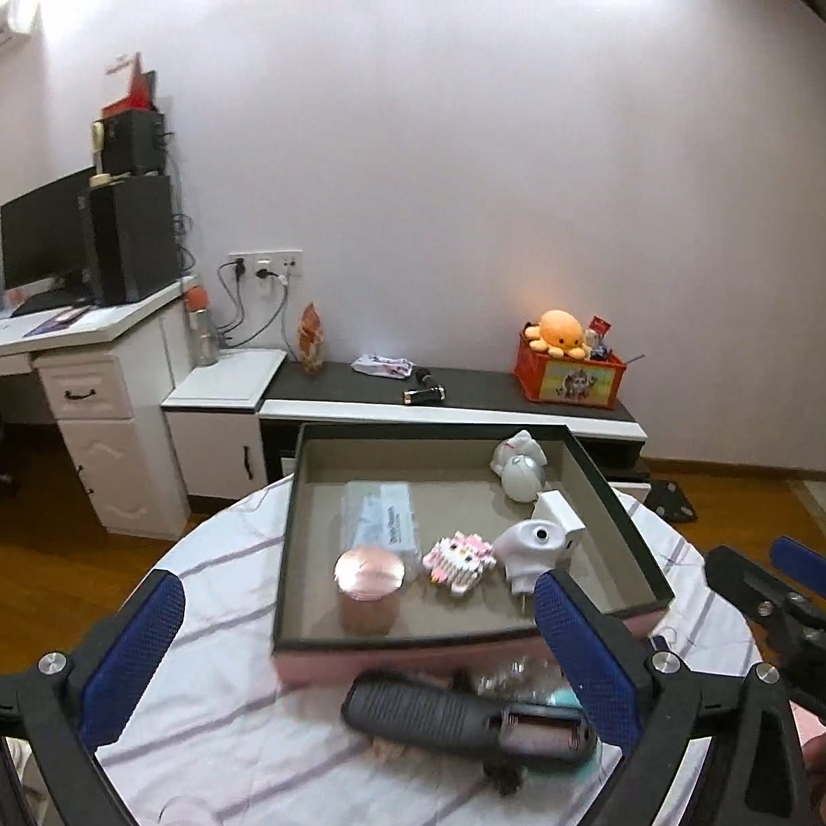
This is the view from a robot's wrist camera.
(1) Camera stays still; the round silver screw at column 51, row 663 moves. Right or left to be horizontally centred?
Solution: right
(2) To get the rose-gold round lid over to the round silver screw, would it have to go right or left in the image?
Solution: left
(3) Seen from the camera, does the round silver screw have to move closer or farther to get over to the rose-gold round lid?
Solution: farther
